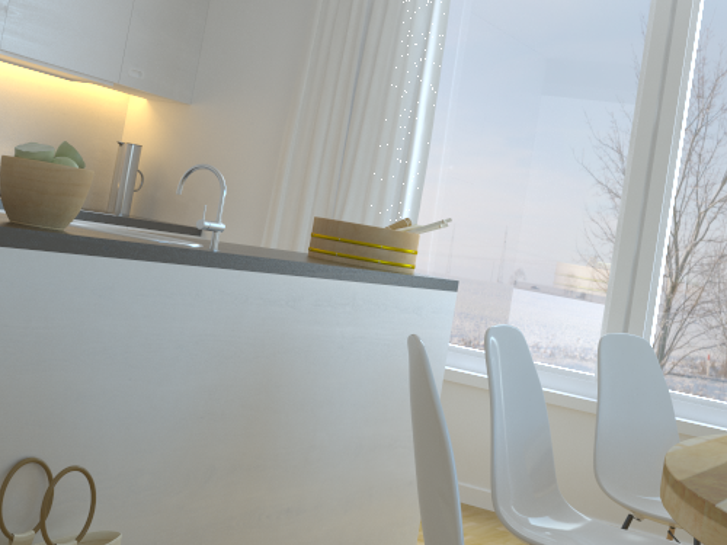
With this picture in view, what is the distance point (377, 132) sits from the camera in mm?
5848

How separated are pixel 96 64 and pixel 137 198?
989 millimetres

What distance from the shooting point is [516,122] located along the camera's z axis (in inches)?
226

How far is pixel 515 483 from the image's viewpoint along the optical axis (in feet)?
10.1

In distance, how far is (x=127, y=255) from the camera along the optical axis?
2874mm

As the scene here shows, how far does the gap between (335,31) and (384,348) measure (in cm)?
230

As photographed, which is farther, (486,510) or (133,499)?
(486,510)

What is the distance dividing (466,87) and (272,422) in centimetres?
269

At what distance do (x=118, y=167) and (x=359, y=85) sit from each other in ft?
4.31

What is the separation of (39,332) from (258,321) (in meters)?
0.86

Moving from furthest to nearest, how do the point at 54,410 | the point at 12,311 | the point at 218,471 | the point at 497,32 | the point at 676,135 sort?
the point at 497,32 → the point at 676,135 → the point at 218,471 → the point at 54,410 → the point at 12,311

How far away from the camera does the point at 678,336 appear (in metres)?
5.39

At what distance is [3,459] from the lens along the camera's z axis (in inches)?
104

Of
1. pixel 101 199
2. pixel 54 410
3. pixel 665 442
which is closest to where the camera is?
pixel 54 410

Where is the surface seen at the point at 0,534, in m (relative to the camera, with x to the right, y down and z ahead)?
(-0.74, 0.53, 2.67)

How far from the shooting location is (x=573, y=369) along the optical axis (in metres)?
5.58

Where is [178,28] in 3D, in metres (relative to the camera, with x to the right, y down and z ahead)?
(-0.91, -1.19, 6.20)

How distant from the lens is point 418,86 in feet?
19.1

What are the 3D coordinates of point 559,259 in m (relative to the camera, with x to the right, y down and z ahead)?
(0.84, -0.06, 5.63)

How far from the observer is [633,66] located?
5517mm

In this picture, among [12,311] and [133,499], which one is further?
[133,499]

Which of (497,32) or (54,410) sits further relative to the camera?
(497,32)

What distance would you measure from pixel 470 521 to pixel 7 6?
2.80 meters
